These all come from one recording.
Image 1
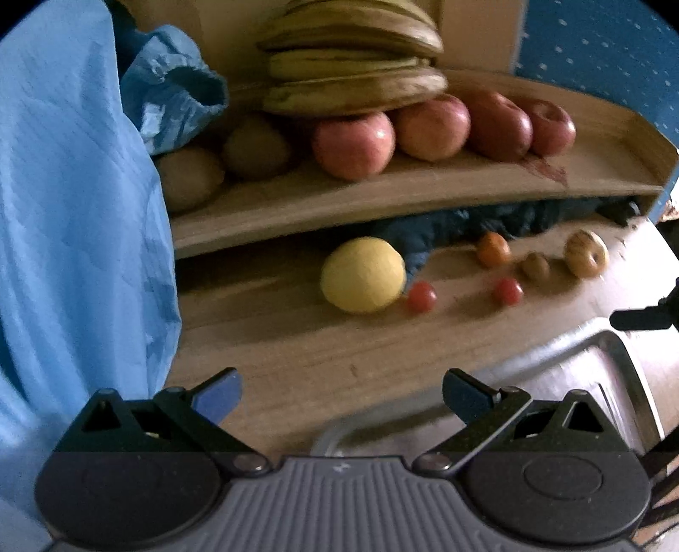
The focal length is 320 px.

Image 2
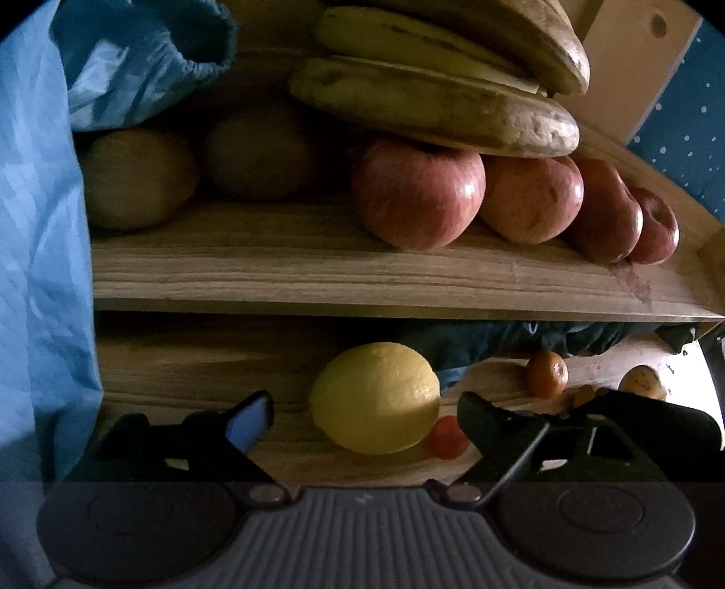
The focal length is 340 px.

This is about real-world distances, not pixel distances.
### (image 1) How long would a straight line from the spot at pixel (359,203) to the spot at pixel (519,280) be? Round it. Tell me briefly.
~16 cm

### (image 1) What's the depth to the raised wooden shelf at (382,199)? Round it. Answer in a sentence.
I'd estimate 22 cm.

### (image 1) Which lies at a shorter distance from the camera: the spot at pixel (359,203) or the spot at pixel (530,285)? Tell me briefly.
Going with the spot at pixel (359,203).

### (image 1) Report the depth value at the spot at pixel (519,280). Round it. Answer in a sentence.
I'd estimate 25 cm.

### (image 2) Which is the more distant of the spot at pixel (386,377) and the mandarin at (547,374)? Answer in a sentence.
I'd go with the mandarin at (547,374).

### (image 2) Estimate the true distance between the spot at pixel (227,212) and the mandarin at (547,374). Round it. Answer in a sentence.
They're about 21 cm apart.

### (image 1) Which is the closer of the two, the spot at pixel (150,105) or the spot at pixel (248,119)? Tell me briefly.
The spot at pixel (150,105).

